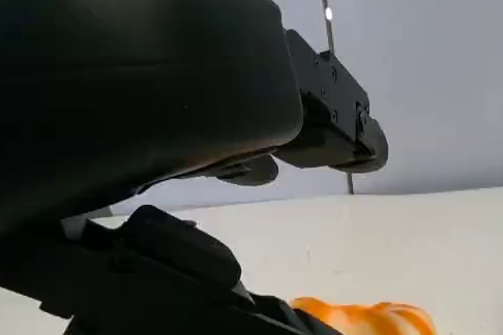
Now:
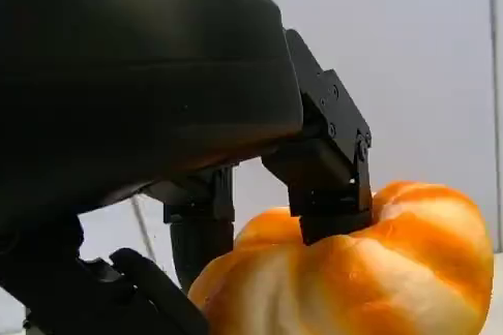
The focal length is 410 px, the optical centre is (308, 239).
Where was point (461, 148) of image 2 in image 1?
out of view
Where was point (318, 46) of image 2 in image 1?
out of view
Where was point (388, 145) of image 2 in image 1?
out of view
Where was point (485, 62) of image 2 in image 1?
out of view
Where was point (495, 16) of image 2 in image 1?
out of view
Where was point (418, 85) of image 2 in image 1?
out of view
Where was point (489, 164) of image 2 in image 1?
out of view
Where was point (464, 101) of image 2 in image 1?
out of view
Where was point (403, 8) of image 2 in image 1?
out of view
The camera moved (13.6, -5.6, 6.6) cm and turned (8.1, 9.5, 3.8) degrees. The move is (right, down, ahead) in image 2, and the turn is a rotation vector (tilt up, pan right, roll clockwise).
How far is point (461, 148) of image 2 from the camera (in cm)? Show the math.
In image 1: out of view, so can't triangulate
Estimated depth ≈ 41.3 cm
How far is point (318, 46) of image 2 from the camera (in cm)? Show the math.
In image 1: out of view, so can't triangulate
Estimated depth ≈ 37.5 cm
